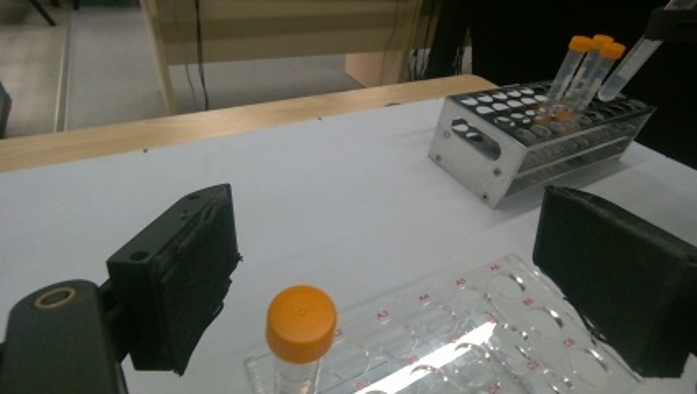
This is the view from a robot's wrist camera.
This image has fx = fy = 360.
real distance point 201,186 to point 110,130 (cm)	18.0
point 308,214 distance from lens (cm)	31.6
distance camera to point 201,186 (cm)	32.7
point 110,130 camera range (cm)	41.4
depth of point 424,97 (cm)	58.9
